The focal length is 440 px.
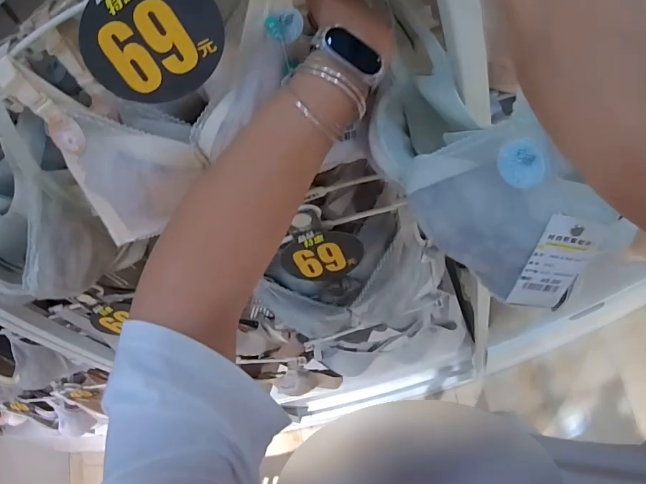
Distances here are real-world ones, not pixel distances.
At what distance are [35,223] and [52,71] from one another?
0.178 m

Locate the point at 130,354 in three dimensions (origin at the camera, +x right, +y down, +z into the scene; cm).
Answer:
(-11.7, 7.1, 24.8)

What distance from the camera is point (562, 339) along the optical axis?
1287 millimetres

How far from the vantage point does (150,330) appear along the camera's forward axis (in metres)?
0.254

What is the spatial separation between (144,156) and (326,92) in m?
0.146

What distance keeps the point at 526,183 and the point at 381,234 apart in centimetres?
33.5

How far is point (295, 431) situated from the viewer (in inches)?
60.52

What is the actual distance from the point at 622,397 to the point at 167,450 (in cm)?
152.0

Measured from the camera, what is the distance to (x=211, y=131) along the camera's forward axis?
322 mm

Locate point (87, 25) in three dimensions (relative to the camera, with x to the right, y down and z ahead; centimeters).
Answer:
(-15.1, -13.6, 22.9)

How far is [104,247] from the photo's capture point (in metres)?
0.466

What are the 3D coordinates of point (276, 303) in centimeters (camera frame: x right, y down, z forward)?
(-6.0, 8.1, 57.5)

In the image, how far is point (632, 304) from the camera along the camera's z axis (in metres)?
1.123

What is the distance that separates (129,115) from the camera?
358 mm

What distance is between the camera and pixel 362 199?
631mm

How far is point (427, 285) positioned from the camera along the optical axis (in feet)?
2.227
